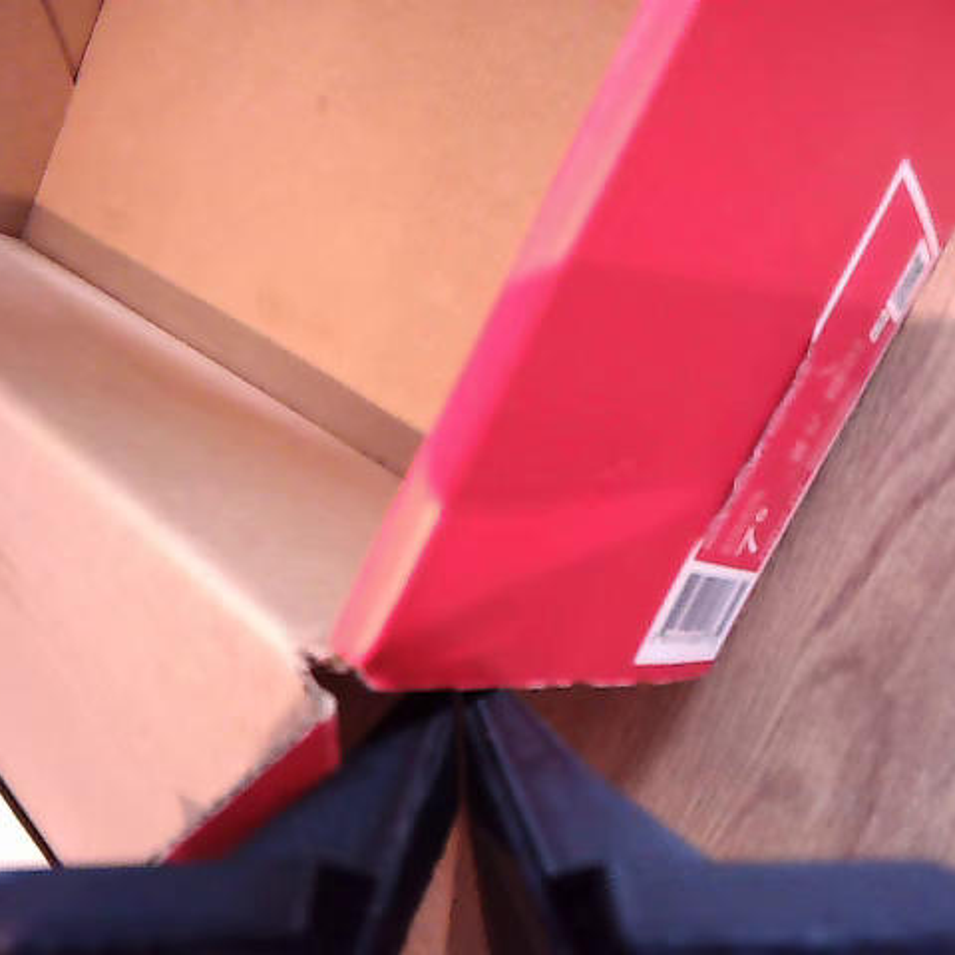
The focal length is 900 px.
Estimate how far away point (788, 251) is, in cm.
11.8
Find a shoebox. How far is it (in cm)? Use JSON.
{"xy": [428, 347], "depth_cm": 23.5}
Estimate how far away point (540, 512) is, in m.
0.105
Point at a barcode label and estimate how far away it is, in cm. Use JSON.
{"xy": [703, 605], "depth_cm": 15.7}
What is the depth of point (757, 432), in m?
0.139
